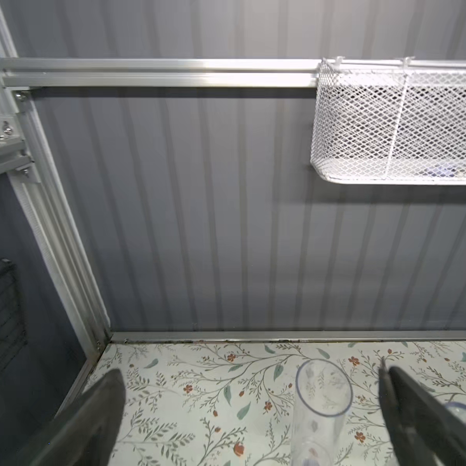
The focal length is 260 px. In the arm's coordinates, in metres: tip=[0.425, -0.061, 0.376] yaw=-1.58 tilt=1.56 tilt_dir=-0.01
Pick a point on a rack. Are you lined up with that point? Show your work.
Rack: pixel (414, 123)
Spot straight below the gripper: below the image
Offset right in the image ~ 0.172 m
Offset up in the image ~ 0.231 m
Image right, in the arm's axes = (cos(yaw), sin(yaw)) = (cos(-1.58), sin(-1.58)) = (-0.009, -1.000)
Image up, in the arm's axes = (-sin(yaw), cos(yaw)) = (1.000, -0.009)
Move = offset right * image right + offset up * image up = 0.172 * (-0.009, -1.000) + 0.231 * (1.000, -0.009) = (0.229, -0.174) m
Goal = tip + move = (0.425, -0.061) + (0.229, -0.174) = (0.654, -0.235) m
Length of the move = sqrt(0.229**2 + (-0.174)**2) = 0.288 m
Lined up (within 0.02 m)? 0.288 >= 0.02, so no
